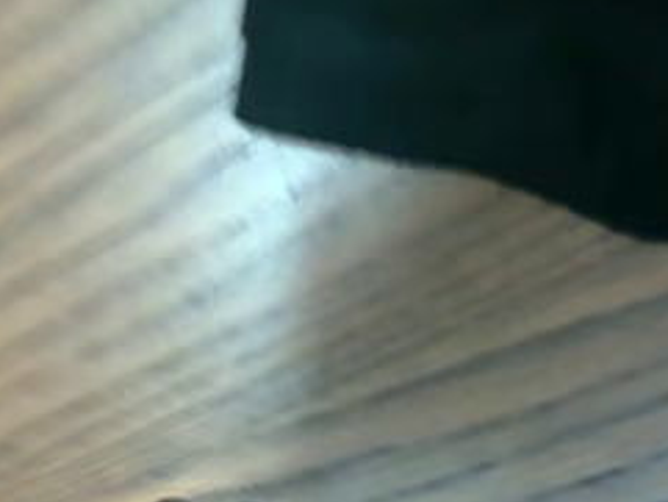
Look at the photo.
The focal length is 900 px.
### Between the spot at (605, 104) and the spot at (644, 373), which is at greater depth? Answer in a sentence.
That would be the spot at (644, 373).

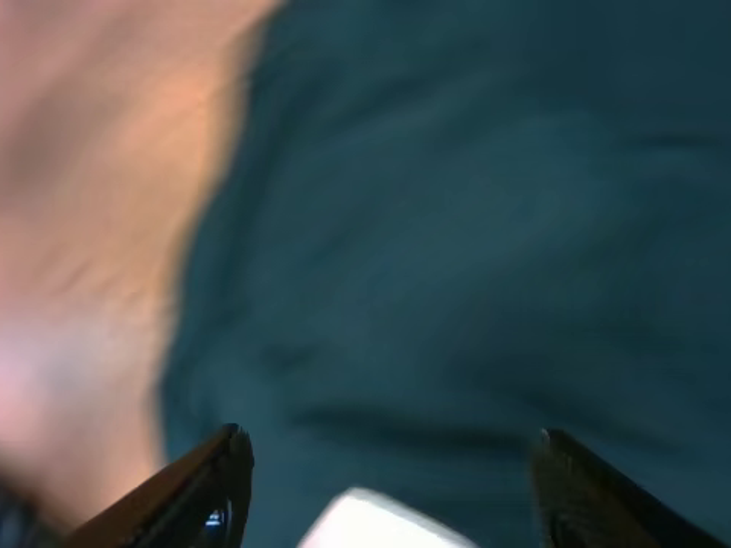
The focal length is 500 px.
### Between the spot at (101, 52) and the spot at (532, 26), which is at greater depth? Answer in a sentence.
That would be the spot at (101, 52).

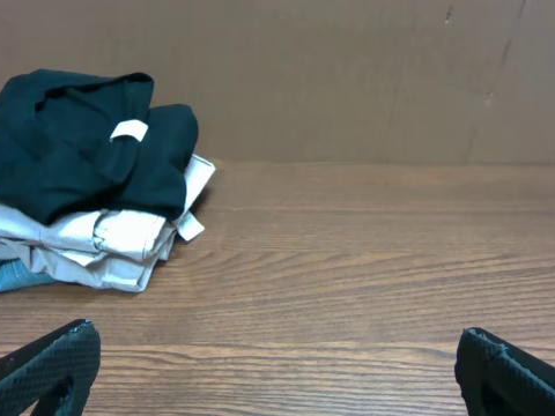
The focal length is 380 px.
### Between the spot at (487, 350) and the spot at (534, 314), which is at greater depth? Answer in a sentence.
That would be the spot at (534, 314).

